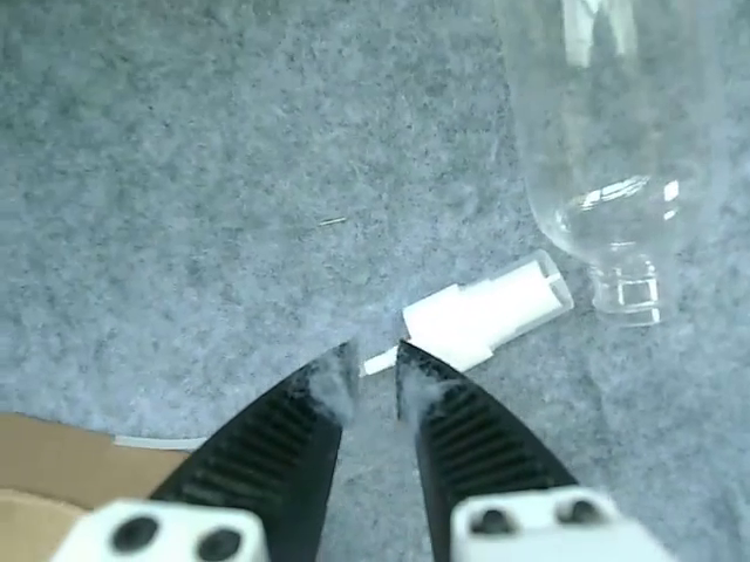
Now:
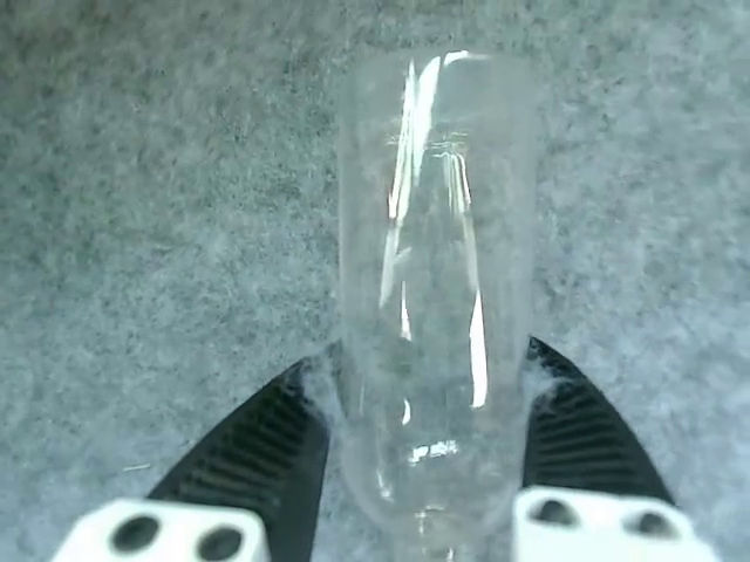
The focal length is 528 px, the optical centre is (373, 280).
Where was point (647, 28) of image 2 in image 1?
out of view
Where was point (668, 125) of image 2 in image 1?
out of view
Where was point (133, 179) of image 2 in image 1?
out of view
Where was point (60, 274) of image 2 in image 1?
[241, 29]
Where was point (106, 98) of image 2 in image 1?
out of view
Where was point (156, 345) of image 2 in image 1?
[345, 102]
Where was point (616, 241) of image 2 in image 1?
out of view
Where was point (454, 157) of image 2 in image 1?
out of view
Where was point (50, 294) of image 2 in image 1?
[233, 52]
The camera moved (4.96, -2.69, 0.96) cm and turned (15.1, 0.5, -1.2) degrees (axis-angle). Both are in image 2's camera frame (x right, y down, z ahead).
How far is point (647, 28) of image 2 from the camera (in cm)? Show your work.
Same point in image 1: out of view, so can't triangulate
Depth by eye: about 12.9 cm
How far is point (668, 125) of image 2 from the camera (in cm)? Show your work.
Same point in image 1: out of view, so can't triangulate
Depth by eye: about 12.8 cm
